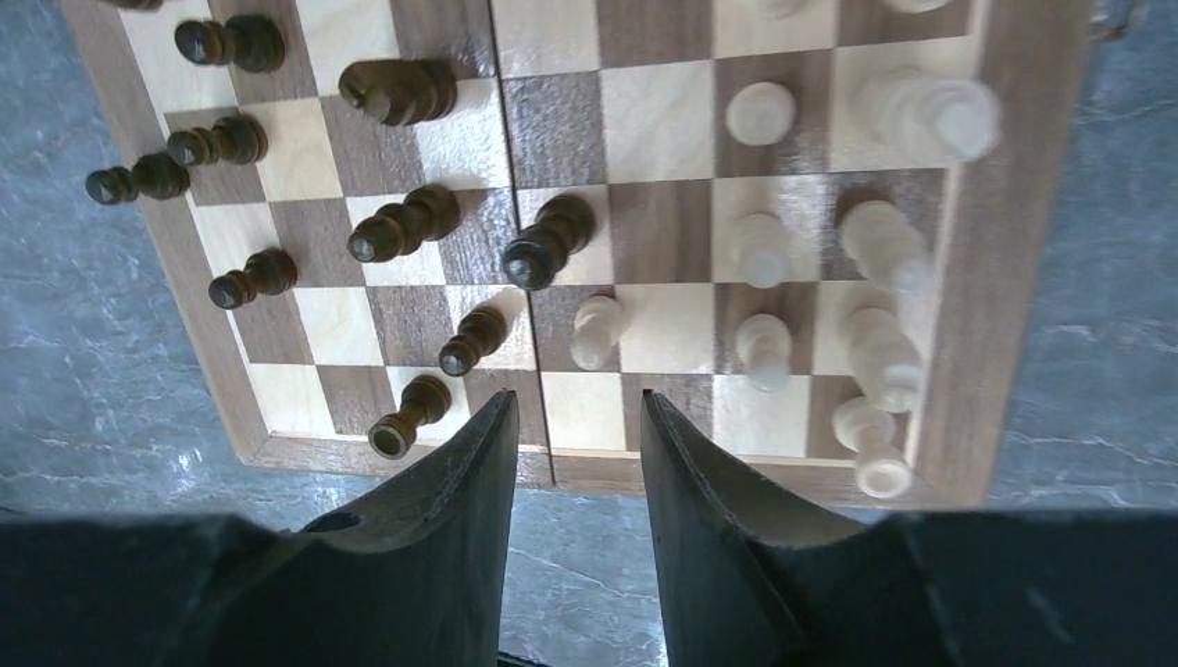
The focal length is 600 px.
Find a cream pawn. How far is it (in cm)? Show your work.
Location: (598, 332)
Edges: (575, 361), (615, 299)
Size in pixels = √((615 - 575)² + (361 - 299)²) = 74 px
Physical size ≈ 2.3 cm
Distance from the camera = focal length × physical size / size in pixels = 600 × 2.3 / 74 = 18.6 cm
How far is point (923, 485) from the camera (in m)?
0.192
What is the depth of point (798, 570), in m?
0.046
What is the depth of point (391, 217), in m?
0.159
